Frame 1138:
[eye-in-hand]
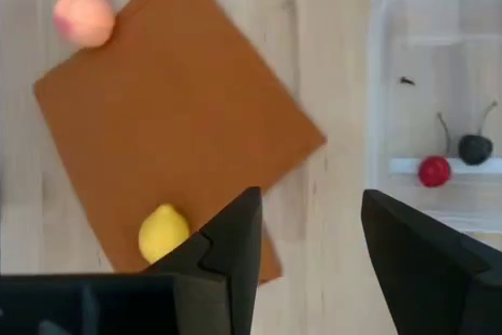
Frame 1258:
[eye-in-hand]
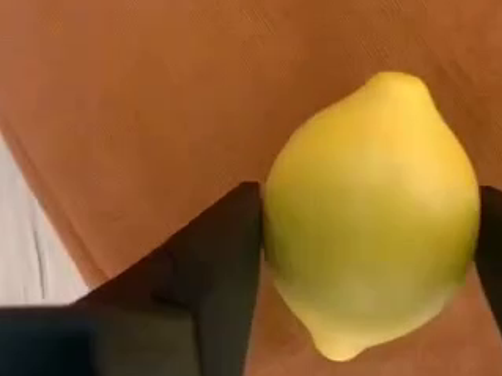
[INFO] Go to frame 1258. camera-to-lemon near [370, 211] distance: 89 mm
